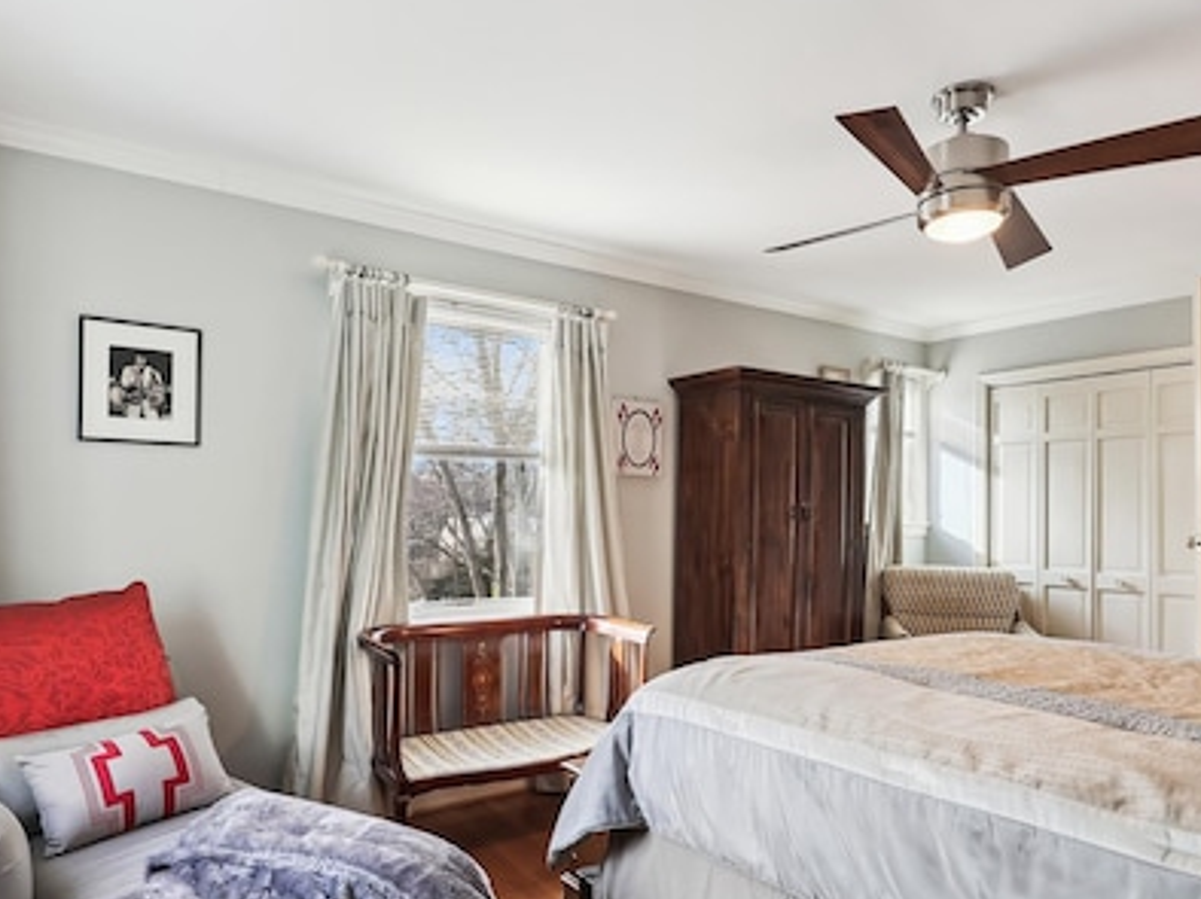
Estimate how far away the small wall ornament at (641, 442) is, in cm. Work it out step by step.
Opposite edges: (638, 399), (638, 477)
Physical size ≈ 38.1 cm
Apparent size = 477 - 399 = 78 px
Focal length ≈ 870 px
Distance = focal length * physical size / apparent size = 870 * 38.1 / 78 = 425.0 cm
